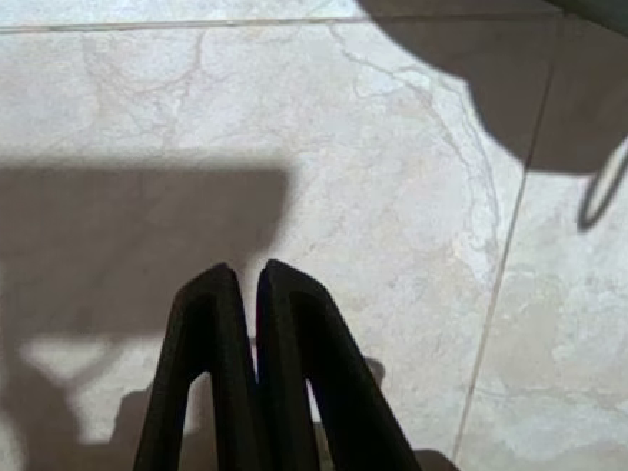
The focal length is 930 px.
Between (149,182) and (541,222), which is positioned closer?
(149,182)

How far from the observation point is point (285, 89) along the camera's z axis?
0.421 metres

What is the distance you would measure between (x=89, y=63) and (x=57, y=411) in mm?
172

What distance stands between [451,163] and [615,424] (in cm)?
25.4

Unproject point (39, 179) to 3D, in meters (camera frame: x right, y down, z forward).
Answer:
(-0.117, -0.024, 0.389)

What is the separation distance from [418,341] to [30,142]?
0.803ft

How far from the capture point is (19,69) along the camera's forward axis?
36.6cm

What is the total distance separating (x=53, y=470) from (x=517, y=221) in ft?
0.900

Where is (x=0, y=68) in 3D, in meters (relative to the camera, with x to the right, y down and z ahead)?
(-0.124, -0.066, 0.362)

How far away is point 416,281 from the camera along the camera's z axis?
0.503 metres

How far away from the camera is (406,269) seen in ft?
1.628

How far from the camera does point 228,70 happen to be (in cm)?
40.6

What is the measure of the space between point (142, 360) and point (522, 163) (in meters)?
0.216

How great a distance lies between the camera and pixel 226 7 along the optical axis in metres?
0.393

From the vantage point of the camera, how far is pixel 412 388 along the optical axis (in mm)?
538

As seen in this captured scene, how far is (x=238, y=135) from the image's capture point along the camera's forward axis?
0.421 m

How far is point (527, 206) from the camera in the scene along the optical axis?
51.2cm

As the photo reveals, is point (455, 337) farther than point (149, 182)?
Yes

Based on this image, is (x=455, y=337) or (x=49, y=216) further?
(x=455, y=337)

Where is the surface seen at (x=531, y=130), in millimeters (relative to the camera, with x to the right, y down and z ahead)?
(105, -50, 491)
